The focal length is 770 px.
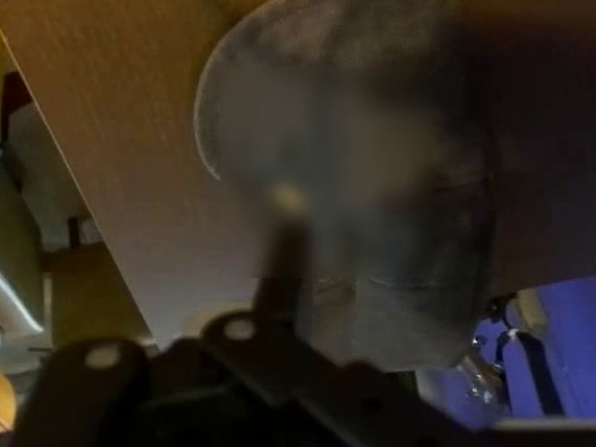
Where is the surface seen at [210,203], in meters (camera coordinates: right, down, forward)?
(-0.046, -0.011, 0.415)

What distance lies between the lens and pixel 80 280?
269.5cm

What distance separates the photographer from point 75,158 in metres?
0.360

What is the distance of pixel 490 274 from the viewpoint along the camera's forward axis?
1.117 feet

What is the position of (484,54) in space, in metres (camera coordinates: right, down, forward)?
(0.086, -0.078, 0.343)

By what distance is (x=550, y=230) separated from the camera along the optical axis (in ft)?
1.729

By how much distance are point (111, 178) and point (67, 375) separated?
0.918 feet

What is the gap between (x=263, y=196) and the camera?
36.9 centimetres

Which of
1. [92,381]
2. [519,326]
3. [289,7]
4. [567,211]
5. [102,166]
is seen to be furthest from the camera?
[519,326]

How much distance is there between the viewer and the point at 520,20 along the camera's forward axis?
0.329 metres

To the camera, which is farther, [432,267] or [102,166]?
[102,166]

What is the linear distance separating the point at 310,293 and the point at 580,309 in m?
0.760

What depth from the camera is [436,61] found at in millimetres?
303

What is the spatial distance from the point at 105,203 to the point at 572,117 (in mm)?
251

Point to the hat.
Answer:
(348,27)

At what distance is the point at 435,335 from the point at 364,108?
113 millimetres

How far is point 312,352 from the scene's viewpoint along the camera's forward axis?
111 millimetres

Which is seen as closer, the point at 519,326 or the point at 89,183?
the point at 89,183
